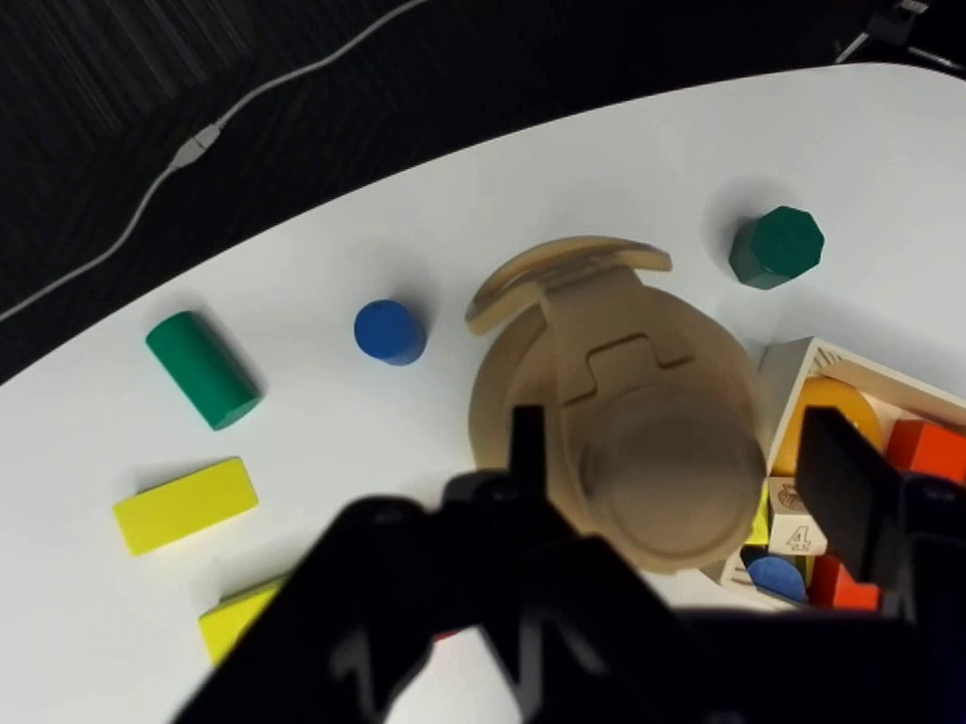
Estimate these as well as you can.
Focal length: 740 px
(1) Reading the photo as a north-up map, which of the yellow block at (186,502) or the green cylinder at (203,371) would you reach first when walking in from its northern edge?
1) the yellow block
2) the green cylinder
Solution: 2
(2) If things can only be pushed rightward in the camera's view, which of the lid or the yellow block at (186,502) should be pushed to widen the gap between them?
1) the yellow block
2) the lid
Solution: 2
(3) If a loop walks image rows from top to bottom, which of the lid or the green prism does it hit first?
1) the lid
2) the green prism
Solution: 2
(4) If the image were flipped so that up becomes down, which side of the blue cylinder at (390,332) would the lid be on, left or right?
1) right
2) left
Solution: 1
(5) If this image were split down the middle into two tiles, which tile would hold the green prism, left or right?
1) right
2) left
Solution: 1
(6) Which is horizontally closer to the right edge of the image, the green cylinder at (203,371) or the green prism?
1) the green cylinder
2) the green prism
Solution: 2
